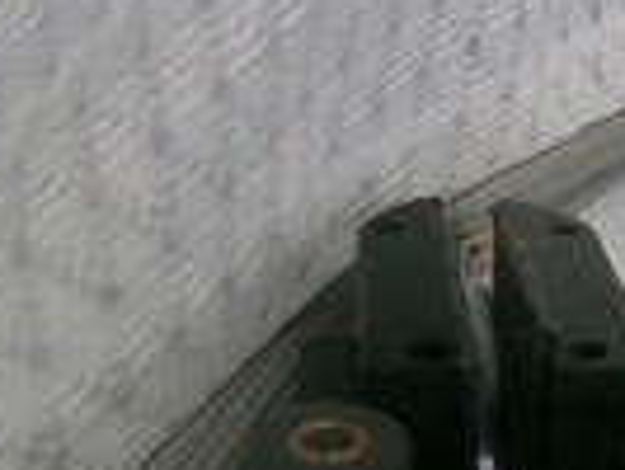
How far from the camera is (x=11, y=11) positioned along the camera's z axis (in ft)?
0.400

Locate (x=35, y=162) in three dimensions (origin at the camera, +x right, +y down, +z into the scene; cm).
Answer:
(-3.2, -0.8, 12.1)

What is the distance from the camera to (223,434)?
0.108 metres

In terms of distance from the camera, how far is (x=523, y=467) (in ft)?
0.271

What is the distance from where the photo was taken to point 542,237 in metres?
0.099

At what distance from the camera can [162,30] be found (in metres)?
0.128

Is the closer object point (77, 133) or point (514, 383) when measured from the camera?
point (514, 383)

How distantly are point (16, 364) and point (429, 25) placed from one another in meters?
0.069

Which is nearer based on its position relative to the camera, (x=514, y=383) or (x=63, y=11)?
(x=514, y=383)

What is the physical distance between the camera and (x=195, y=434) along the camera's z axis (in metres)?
0.106

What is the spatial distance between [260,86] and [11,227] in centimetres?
3.5

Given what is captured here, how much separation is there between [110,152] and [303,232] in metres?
0.025

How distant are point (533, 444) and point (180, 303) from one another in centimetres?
4.3

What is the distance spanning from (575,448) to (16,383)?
6.5 cm

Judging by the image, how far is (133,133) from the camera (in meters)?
0.125

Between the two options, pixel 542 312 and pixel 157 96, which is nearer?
pixel 542 312

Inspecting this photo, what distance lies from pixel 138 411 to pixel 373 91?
0.170 ft

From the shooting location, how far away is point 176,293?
10.9 centimetres

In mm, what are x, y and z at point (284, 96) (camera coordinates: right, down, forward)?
(-3, -17, 132)

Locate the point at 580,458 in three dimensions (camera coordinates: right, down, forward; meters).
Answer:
(0.021, 0.018, 0.078)

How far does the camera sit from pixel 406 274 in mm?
95
